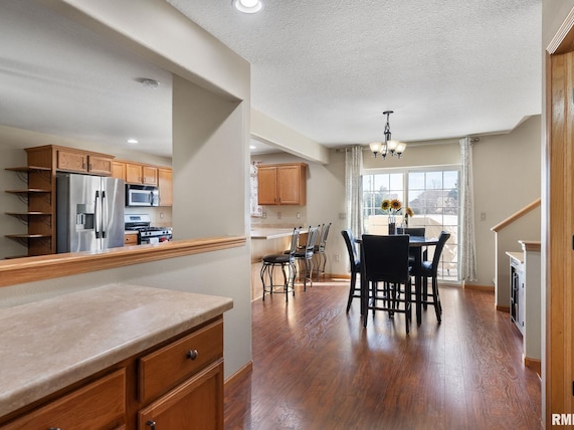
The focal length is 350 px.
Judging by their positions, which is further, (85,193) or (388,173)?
(388,173)

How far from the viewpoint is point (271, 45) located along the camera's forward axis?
250 centimetres

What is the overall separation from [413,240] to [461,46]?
7.27 ft

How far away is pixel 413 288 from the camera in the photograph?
551 centimetres

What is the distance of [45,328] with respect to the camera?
1041 millimetres

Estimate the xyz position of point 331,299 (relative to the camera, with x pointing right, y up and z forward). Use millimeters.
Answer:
(607, -1173, 4810)

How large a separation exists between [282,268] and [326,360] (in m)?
2.30

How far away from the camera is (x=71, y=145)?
5.31 metres

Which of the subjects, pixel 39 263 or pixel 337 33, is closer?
pixel 39 263

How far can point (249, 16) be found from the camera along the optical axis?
213cm

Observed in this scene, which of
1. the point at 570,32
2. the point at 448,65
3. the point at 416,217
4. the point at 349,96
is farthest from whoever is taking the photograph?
the point at 416,217

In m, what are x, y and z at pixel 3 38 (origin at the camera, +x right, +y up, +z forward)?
(-1.87, 1.16, 2.24)

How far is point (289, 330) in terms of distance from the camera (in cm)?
355

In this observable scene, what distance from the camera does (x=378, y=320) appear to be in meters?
3.86

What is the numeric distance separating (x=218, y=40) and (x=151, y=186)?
4509 millimetres

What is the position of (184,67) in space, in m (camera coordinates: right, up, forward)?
(-0.63, 0.90, 2.11)

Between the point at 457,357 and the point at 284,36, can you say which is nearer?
the point at 284,36

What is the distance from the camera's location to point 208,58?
2302 mm

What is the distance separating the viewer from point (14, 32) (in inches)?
85.3

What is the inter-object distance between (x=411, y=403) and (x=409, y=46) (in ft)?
8.01

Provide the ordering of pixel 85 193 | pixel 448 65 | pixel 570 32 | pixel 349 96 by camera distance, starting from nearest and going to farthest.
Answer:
pixel 570 32, pixel 448 65, pixel 349 96, pixel 85 193

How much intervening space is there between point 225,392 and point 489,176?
508 cm

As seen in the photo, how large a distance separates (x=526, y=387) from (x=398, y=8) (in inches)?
103
